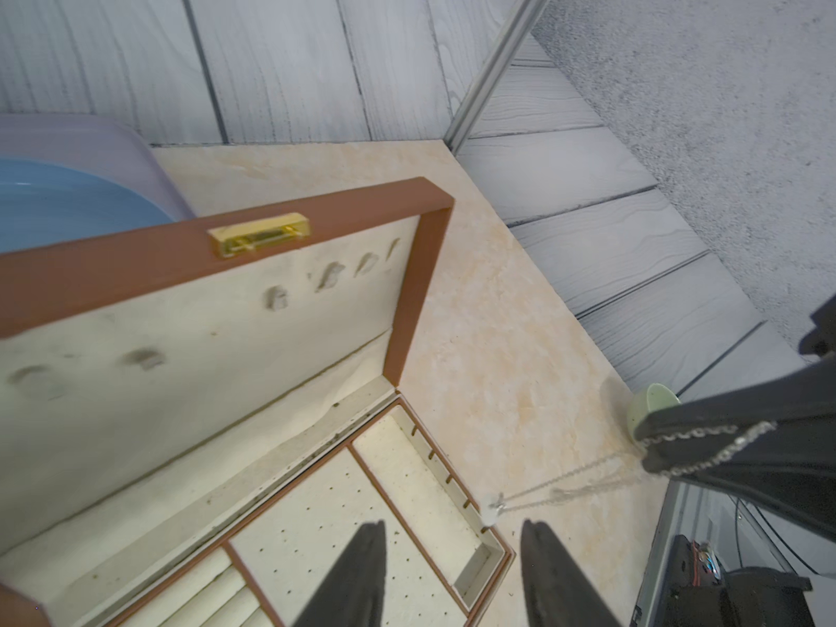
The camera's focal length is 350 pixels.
Where, left or right, would the lilac tray located at x=89, y=144 be in a left-right mirrored copy of the picture?

Right

Which direction, right or left, would a camera pan that heads toward the lilac tray located at x=89, y=144?

Left

